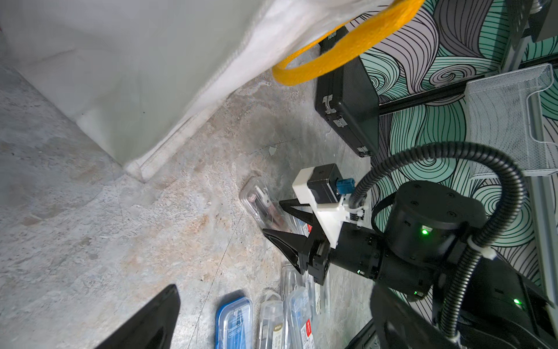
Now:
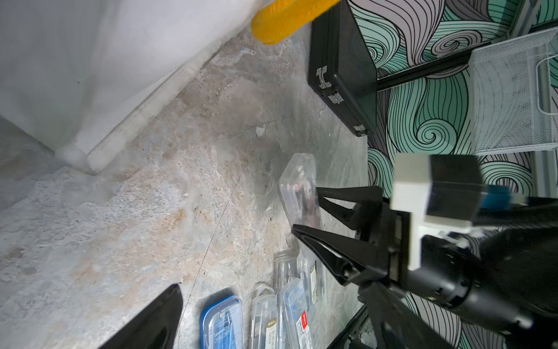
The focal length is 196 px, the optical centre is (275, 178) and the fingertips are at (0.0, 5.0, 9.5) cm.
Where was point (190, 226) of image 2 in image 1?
[212, 231]
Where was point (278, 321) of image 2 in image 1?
[284, 327]
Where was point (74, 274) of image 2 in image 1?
[123, 263]
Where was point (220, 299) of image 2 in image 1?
[233, 299]
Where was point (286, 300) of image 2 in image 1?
[292, 306]
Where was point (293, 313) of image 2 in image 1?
[298, 320]
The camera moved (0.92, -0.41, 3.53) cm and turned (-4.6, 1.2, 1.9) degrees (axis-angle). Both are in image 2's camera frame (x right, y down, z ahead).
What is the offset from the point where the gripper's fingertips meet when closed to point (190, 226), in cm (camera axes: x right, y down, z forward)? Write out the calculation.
In image 1: (212, 231)
Lens distortion: small
Without the rotation = (212, 231) rotated by (4.6, -1.2, -1.9) degrees = (210, 217)
Parallax in x = 210 - 190 = 20 px
Pixels from centre = 210 - 275 = -65 px
Depth = (focal length × move right - pixels from centre × move ahead) / parallax = (196 × 0.92 - (-65) × 3.53) / 20 = (180.32 - (-229.45)) / 20 = 409.77 / 20 = 20.5 cm
Right of the camera ≈ -8.8 cm
Down from the camera ≈ 4.7 cm
Offset = (right, down, depth) - fingertips = (-8.8, 4.7, 20.5) - (0.0, 5.0, 9.5) = (-8.8, -0.3, 11.0) cm
Between the fingers? no
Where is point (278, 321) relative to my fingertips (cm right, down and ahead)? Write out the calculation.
In image 1: (284, 327)
Lens distortion: small
Without the rotation = (284, 327) rotated by (4.6, -1.2, -1.9) degrees = (284, 303)
Parallax in y = 303 - 321 = -18 px
Pixels from centre = 303 - 178 = 125 px
Depth = (focal length × move down - pixels from centre × move ahead) / parallax = (196 × (-0.41) - 125 × 3.53) / (-18) = (-80.36 - 441.25) / (-18) = -521.61 / (-18) = 29.0 cm
Right of the camera ≈ 0.5 cm
Down from the camera ≈ 19.8 cm
Offset = (right, down, depth) - fingertips = (0.5, 19.8, 29.0) - (0.0, 5.0, 9.5) = (0.5, 14.8, 19.5) cm
Between the fingers? no
